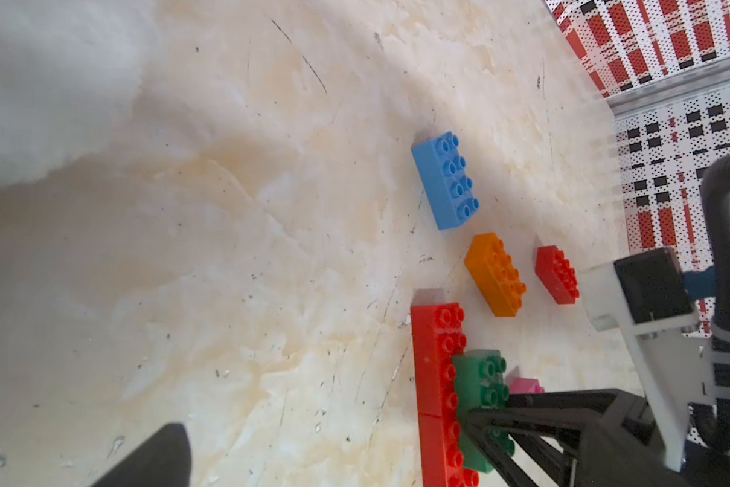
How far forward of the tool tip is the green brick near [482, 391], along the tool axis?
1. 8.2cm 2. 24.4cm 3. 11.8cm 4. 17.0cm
3
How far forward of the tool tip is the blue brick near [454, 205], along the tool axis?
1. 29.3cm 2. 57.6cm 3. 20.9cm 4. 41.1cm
3
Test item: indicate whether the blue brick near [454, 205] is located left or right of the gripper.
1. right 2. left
1
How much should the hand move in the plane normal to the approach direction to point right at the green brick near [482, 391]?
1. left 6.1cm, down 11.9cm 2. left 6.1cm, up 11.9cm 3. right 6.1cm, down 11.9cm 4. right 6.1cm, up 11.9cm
3
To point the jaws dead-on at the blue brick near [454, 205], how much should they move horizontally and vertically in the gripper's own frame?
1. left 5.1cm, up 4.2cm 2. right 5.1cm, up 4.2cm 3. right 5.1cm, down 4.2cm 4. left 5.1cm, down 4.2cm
3
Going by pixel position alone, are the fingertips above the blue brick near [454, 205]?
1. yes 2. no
2
